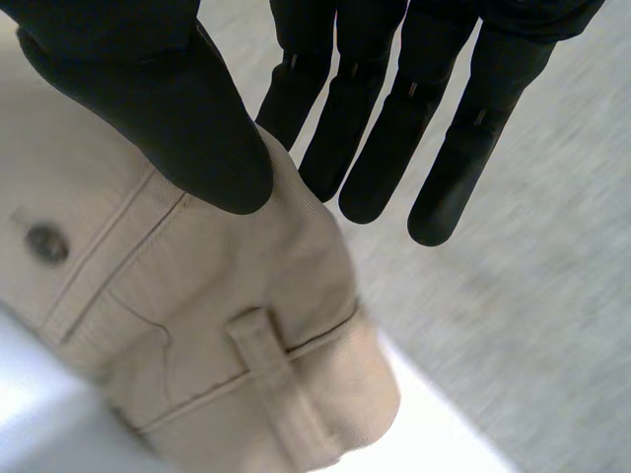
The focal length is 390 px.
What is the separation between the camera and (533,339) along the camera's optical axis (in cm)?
52.3

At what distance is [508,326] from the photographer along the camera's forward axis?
1.745ft

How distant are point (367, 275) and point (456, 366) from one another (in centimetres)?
18.2

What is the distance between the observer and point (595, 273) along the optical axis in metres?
0.49

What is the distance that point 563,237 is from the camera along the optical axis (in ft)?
1.65

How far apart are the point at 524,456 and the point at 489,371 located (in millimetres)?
126

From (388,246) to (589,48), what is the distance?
1.169 ft

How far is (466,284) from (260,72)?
45.5 cm

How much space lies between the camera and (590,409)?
1.661 feet

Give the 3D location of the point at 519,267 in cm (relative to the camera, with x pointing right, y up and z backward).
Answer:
(28.0, -4.6, -52.3)

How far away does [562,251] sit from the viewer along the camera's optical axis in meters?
0.51

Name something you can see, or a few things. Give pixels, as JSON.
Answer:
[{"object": "dark button", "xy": [44, 241]}, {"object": "waistband", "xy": [333, 385]}]

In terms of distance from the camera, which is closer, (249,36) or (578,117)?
(578,117)

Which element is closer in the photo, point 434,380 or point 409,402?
point 409,402

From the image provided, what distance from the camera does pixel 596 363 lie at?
1.642ft

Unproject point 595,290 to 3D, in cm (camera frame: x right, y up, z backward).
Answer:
(36.5, -7.4, -49.6)

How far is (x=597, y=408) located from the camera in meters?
0.50
